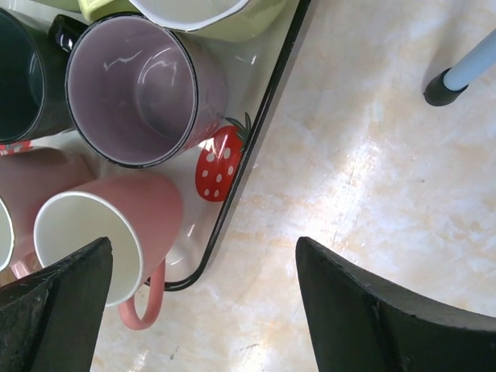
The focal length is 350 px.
How much more forward travel do the fingers need to be level with the pink mug at 123,207? Reply in plain English.
The axial distance from the jaws to the pink mug at 123,207 is 5.4 cm.

Does the purple mug at 145,78 appear on the left or right relative to the tool tip? Reply in plain English.
Measured against the claw, the purple mug at 145,78 lies left.

Estimate the distance from the fingertips to the dark green mug at 0,62. Reply in plain English.
The Euclidean distance from the gripper fingertips to the dark green mug at 0,62 is 23.7 cm.

Should the TCP slide left or right to align with the pink mug at 123,207? Reply in plain English.
The side of the gripper that the pink mug at 123,207 is on is the left.

